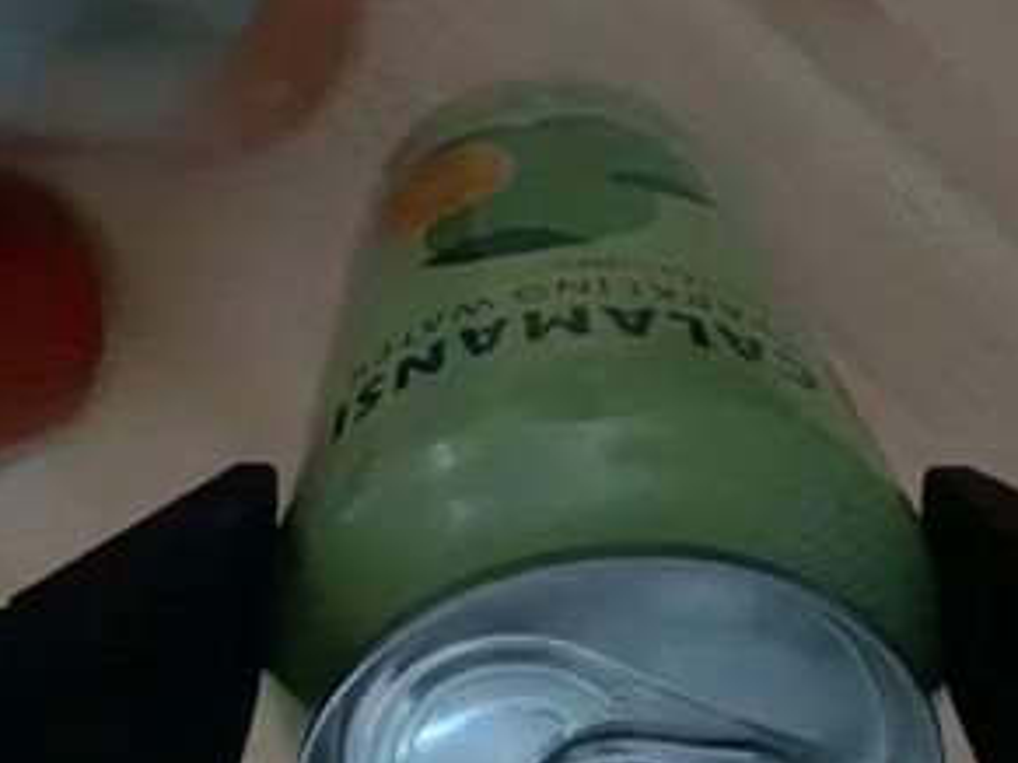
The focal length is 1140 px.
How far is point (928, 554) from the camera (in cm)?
9.8
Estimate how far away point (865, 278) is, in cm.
21.0
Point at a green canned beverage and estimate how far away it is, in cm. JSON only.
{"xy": [582, 390], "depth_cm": 9.7}
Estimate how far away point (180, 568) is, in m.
0.082
